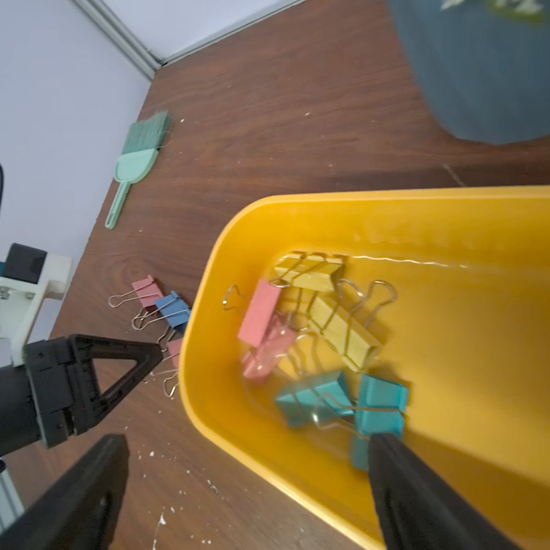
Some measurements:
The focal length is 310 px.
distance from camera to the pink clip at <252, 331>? 25.9 centimetres.
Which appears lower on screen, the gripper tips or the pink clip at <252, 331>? The gripper tips are lower in the image.
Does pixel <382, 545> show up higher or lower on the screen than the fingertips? In the image, pixel <382, 545> appears lower than the fingertips.
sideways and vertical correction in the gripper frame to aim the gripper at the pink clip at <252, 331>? Shift 1.3 centimetres to the right and 6.5 centimetres down.
